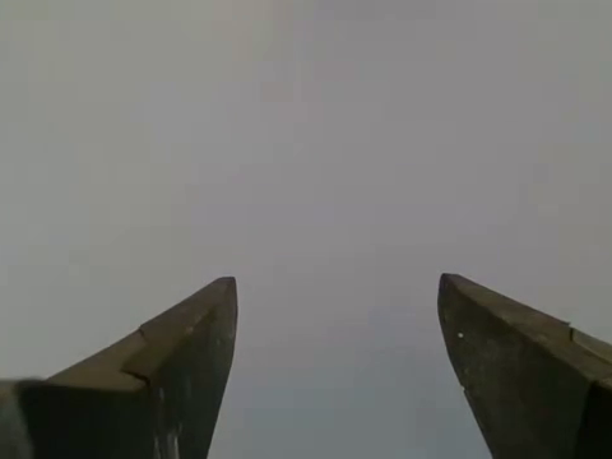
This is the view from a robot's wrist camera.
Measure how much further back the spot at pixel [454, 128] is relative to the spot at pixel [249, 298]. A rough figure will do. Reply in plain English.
1 inch farther.
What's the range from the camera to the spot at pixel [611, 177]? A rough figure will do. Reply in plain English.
Roughly 7 inches from the viewpoint.
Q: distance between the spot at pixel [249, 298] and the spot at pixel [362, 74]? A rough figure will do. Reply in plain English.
That's roughly 5 inches.
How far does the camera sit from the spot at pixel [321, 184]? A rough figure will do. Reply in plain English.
7 inches or so.
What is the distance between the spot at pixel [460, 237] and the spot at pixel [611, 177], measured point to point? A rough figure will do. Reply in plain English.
Straight line: 3 inches.
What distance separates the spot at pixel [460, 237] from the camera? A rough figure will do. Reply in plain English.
6 inches or so.
